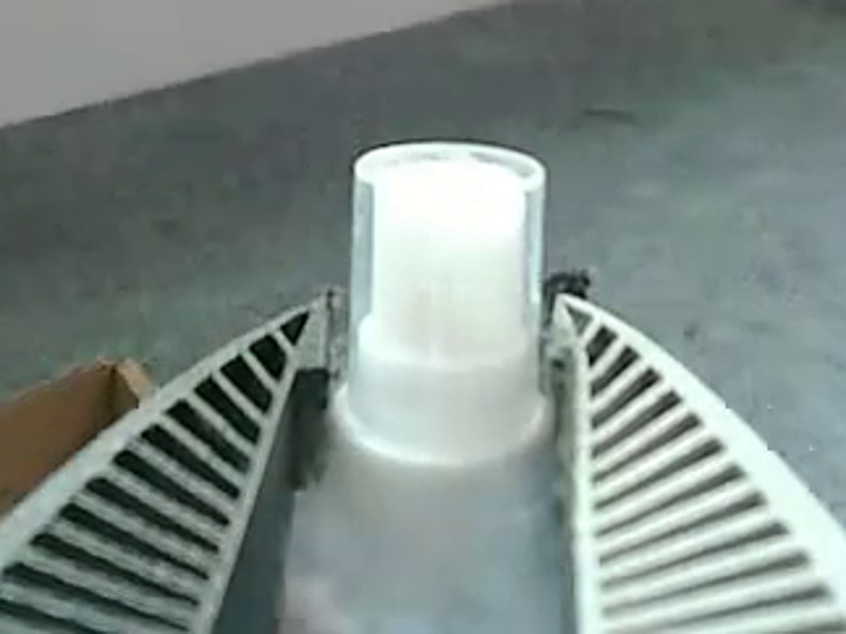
Query: Figure out the length of the translucent cap.
[A] 34mm
[B] 65mm
Result: A
Query: Would you mind estimating how wide the translucent cap is?
Result: 20mm
